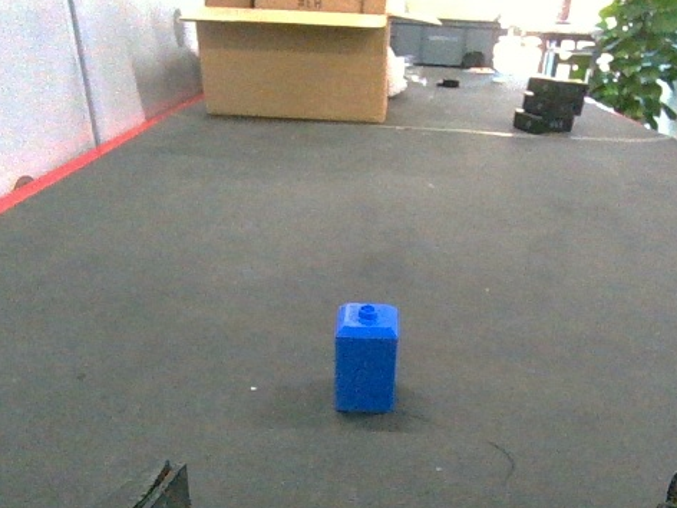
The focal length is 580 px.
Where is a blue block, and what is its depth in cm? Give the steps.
Pixel: (367, 327)
Edges: (365, 411), (367, 303)
Span in pixels = √((367 - 365)² + (411 - 303)²) = 108 px
Physical span ≈ 8.3 cm
Depth = focal length × physical span / span in pixels = 580 × 8.3 / 108 = 44.6 cm
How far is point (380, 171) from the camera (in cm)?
109.2
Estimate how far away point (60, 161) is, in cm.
106.6
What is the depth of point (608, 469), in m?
0.406
